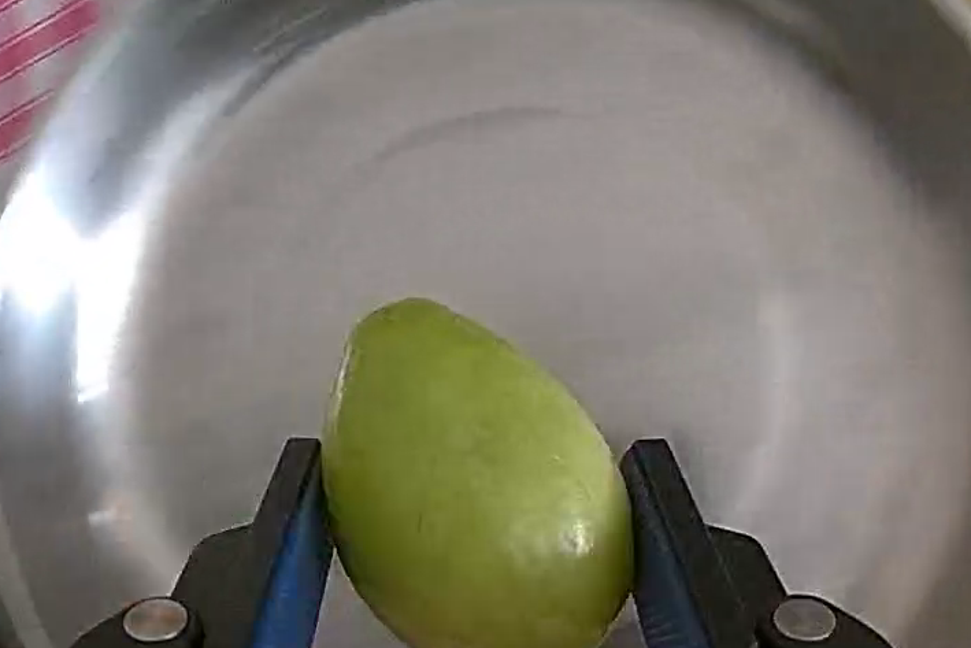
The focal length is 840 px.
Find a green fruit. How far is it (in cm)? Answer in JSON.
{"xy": [475, 495], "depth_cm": 9.7}
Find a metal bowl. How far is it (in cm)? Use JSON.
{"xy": [612, 93], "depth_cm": 18.5}
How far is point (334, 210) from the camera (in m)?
0.188
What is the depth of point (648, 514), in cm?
10.0
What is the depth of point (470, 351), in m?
0.110
